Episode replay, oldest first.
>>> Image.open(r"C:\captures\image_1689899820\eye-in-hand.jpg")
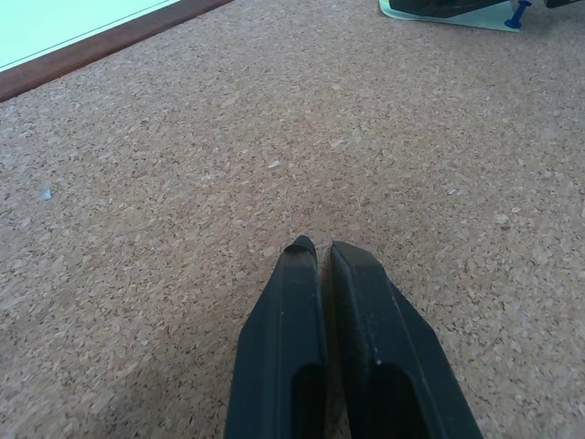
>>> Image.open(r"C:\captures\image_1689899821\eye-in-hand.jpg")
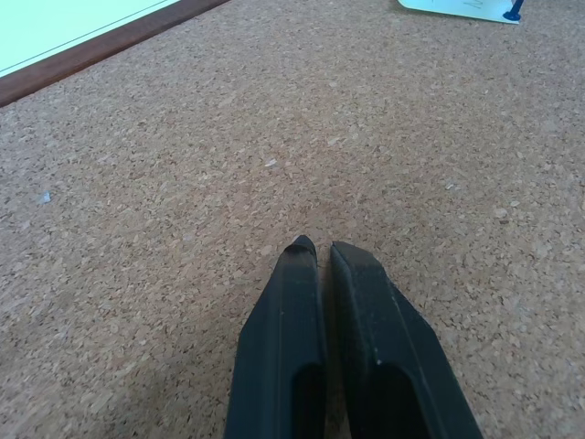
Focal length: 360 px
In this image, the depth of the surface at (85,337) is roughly 9.2 centimetres.
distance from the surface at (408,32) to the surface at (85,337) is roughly 18.9 centimetres
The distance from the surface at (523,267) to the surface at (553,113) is 7.8 centimetres.
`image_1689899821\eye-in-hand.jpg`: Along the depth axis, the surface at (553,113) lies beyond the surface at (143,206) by 2.4 centimetres.
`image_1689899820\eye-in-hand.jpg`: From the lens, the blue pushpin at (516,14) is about 18.3 centimetres away.
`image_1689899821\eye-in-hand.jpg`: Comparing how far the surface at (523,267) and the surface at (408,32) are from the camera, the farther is the surface at (408,32).
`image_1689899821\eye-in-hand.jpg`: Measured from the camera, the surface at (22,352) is 9.1 centimetres away.
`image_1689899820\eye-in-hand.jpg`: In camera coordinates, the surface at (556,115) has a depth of 14.5 centimetres.
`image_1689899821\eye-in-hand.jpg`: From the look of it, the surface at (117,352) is 9.0 centimetres from the camera.
